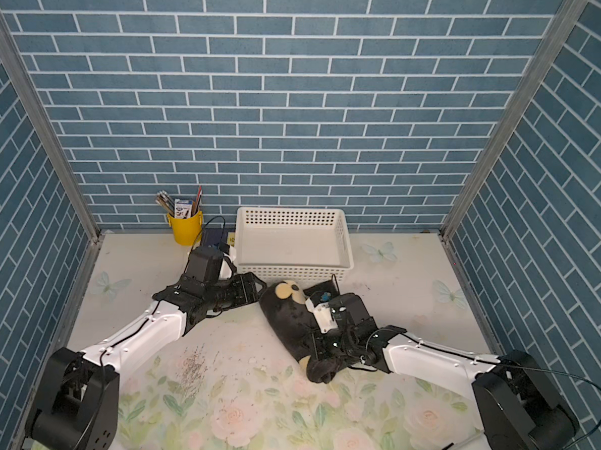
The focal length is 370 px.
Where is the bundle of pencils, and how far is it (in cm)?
(162, 198), 107.4 cm
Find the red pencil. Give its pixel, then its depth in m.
(199, 192), 1.129 m
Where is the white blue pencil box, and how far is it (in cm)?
(183, 208), 107.1 cm
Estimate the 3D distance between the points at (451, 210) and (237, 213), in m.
0.697
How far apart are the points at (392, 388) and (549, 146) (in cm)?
66.7
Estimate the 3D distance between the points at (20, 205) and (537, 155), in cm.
123.5
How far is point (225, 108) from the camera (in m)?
0.942
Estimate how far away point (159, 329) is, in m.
0.570
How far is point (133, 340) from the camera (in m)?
0.525
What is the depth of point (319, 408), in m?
0.866
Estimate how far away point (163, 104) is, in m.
0.935
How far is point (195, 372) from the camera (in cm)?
92.0
